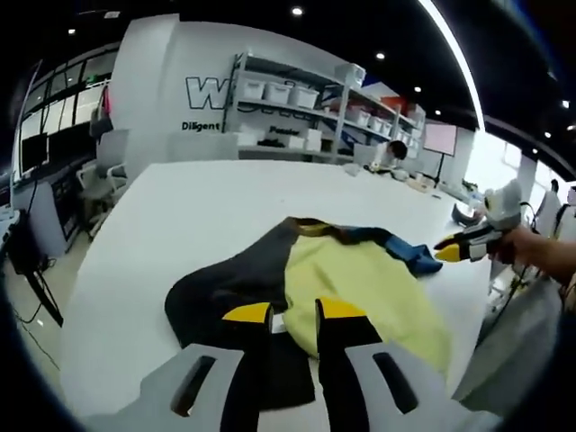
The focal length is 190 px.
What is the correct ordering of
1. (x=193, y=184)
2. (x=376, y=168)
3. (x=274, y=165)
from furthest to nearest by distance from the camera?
(x=376, y=168) → (x=274, y=165) → (x=193, y=184)

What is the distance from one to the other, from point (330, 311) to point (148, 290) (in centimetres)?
24.4

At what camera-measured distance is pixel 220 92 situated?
2070 millimetres

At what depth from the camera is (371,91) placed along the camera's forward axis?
3.398 m

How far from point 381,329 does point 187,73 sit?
9.570 feet

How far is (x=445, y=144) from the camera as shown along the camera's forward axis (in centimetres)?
154.1

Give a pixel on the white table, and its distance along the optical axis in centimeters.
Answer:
(207, 216), 40.1 centimeters

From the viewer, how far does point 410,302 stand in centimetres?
22.4

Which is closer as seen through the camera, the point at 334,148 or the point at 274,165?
the point at 274,165

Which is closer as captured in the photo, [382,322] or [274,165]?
[382,322]

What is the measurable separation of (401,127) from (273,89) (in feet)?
12.015

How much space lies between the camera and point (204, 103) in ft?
6.695

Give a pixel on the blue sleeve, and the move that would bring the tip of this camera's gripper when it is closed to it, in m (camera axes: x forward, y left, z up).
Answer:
[409,252], offset (0.207, -0.242, -0.025)

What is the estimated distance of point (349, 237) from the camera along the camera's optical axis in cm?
37.4

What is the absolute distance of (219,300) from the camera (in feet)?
0.622

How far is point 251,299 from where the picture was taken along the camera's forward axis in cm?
21.6

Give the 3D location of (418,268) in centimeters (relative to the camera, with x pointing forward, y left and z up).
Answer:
(30.1, -24.6, -10.4)

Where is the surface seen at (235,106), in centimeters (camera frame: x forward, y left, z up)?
(173.4, 60.5, 115.4)

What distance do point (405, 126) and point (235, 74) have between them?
13.650 ft
